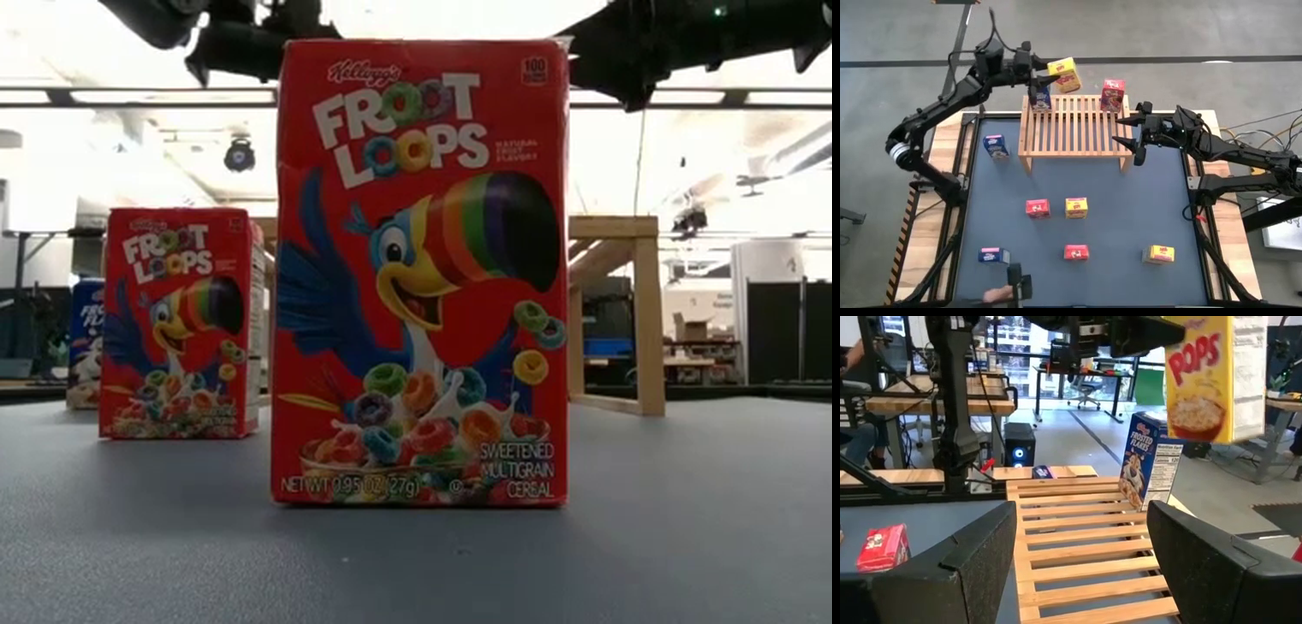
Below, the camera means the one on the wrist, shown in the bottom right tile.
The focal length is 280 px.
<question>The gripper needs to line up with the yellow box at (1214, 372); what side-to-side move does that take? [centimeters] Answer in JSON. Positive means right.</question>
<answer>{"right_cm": 11.1}</answer>
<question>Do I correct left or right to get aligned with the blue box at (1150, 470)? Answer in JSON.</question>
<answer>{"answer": "right"}</answer>
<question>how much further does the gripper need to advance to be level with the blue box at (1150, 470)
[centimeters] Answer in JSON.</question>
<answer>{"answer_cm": 24.0}</answer>
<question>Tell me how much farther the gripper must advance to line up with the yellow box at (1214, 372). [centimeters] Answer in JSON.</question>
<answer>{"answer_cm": 13.9}</answer>
